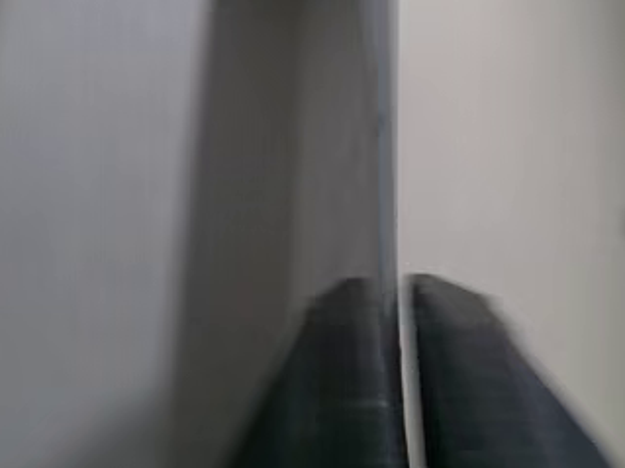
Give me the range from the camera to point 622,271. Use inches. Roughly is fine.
7

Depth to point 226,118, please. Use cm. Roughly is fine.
14

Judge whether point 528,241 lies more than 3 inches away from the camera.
yes

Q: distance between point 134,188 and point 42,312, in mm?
26

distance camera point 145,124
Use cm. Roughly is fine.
13

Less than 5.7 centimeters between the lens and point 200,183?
no

